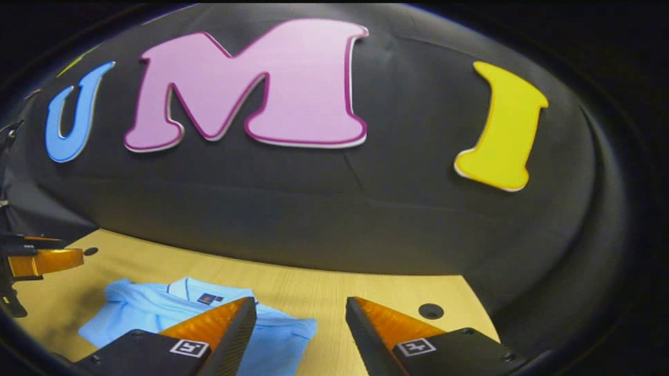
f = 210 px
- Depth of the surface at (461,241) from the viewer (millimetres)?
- About 392 mm
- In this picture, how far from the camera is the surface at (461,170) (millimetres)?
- About 309 mm
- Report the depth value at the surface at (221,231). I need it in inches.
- About 14.9 in
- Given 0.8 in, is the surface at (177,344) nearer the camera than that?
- No
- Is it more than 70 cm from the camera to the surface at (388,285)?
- No
